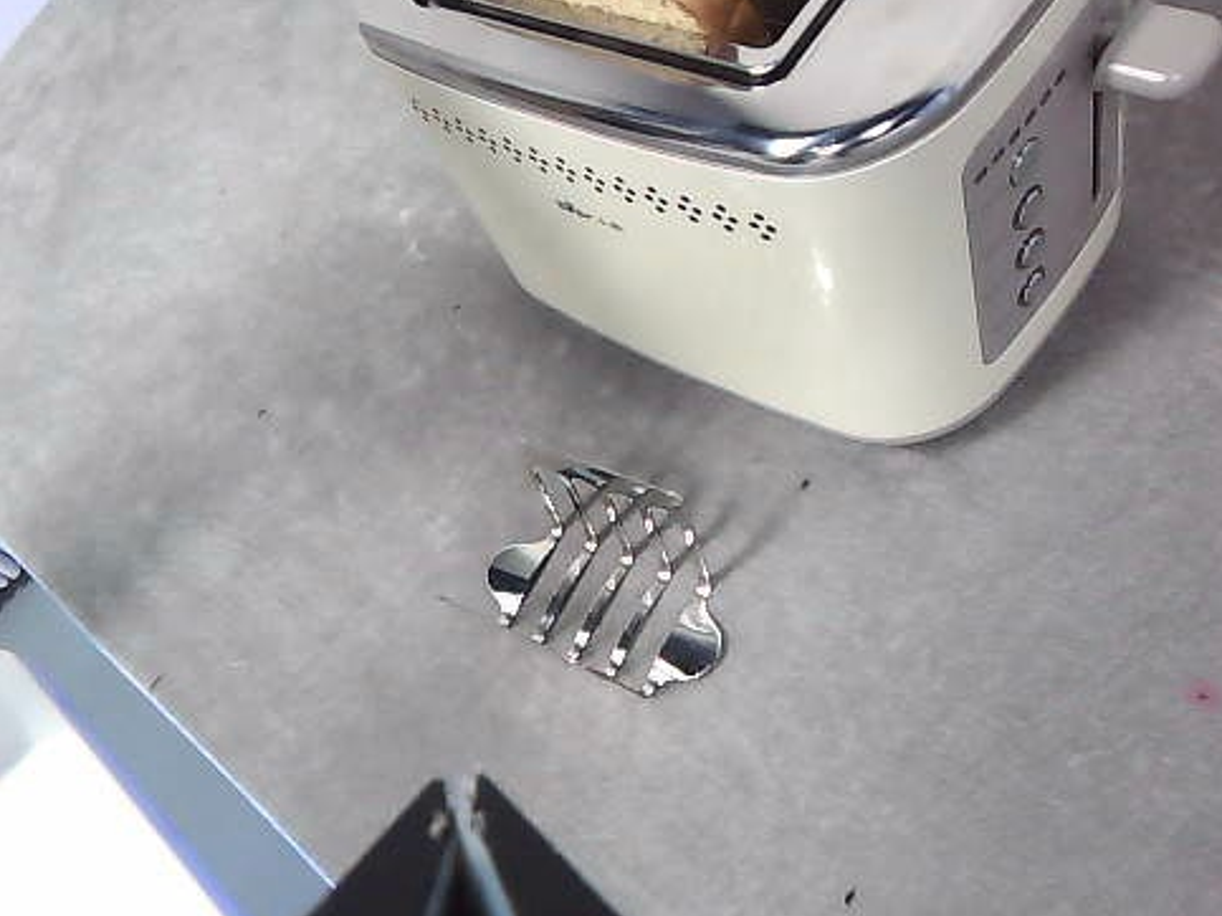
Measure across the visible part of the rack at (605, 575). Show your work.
Actual size ≈ 8.6 cm
Opposite edges: (581, 663), (662, 486)
Size in pixels = √((662 - 581)² + (663 - 486)²) = 195 px
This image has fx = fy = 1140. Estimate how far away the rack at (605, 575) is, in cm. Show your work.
Depth = focal length · actual size / size in pixels = 1140 · 8.6 / 195 = 50.3 cm
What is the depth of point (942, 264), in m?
0.350
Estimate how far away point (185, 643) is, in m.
0.579
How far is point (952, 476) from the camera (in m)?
0.443
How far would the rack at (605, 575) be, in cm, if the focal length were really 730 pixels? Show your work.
Depth = focal length · actual size / size in pixels = 730 · 8.6 / 195 = 32.2 cm
